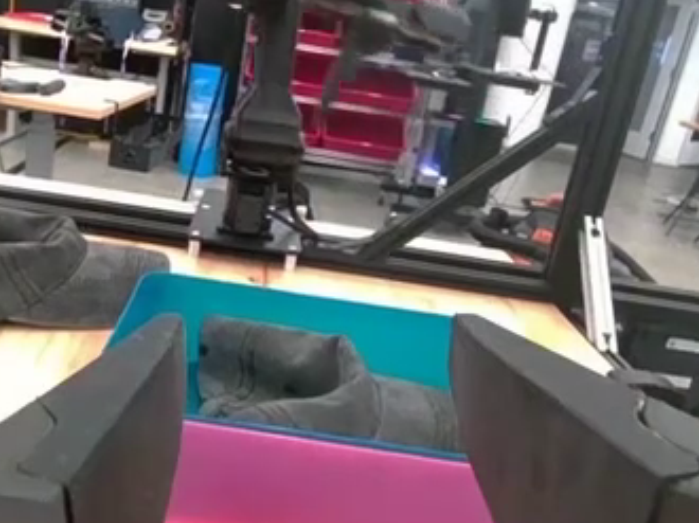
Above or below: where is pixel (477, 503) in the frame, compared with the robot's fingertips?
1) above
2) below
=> 2) below
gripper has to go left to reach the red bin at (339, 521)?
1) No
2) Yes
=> 1) No
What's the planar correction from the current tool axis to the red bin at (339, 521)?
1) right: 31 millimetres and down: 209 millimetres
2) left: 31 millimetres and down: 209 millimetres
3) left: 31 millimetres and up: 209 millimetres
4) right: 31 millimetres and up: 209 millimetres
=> 1) right: 31 millimetres and down: 209 millimetres
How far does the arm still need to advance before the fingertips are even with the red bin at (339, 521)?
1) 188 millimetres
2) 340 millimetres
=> 1) 188 millimetres
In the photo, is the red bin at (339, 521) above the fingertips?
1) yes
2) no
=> 2) no
